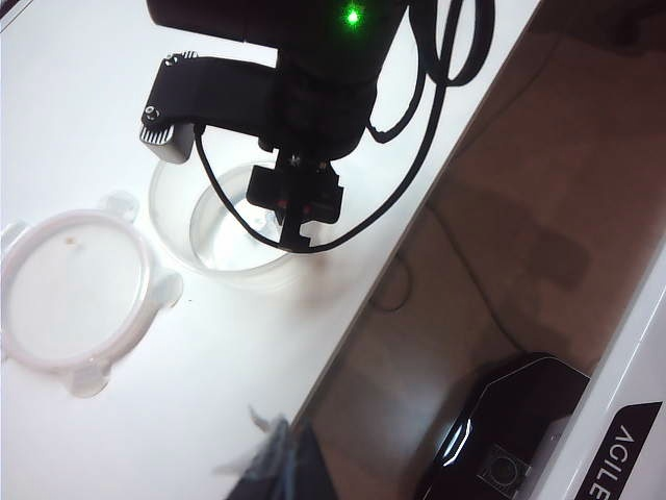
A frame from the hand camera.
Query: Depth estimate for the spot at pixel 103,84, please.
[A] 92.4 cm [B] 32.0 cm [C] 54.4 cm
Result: C
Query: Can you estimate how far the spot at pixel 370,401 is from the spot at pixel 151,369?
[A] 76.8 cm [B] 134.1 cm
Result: A
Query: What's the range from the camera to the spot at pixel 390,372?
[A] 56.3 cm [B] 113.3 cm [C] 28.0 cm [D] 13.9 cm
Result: B
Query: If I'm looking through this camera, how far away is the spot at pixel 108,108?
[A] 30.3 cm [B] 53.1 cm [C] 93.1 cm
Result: B
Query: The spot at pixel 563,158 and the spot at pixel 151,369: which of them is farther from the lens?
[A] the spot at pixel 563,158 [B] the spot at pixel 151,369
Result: A
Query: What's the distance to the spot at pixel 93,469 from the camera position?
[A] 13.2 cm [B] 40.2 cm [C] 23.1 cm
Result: B
